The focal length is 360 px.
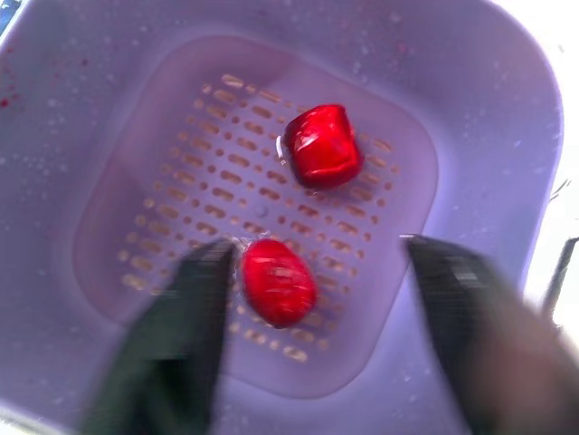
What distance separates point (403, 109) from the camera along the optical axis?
0.503ft

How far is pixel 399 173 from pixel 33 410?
0.480ft

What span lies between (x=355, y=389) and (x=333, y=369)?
0.038 ft

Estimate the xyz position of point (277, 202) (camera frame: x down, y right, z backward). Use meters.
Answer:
(-0.007, -0.006, -0.153)

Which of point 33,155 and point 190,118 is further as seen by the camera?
point 190,118

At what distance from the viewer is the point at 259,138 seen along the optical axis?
0.16m

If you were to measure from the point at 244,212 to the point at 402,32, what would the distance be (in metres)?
0.09

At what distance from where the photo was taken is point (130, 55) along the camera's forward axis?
0.14m

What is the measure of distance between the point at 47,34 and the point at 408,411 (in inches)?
6.20

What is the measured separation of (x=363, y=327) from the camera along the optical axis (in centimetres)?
14.8

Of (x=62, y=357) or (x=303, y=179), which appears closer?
(x=62, y=357)

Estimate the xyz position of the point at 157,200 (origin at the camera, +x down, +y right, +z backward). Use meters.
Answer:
(-0.007, -0.057, -0.150)

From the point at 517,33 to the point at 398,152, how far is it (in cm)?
6.1

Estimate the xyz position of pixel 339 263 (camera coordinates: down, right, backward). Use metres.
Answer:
(0.019, 0.020, -0.151)

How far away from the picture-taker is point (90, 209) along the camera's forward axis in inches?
5.65

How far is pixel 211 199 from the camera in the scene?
152 millimetres

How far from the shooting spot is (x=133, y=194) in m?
0.15

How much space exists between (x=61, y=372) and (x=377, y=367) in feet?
0.36

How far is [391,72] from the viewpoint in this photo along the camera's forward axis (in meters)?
0.14

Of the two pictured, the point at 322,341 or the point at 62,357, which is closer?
the point at 62,357

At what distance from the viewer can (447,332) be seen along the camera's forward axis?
0.246 ft
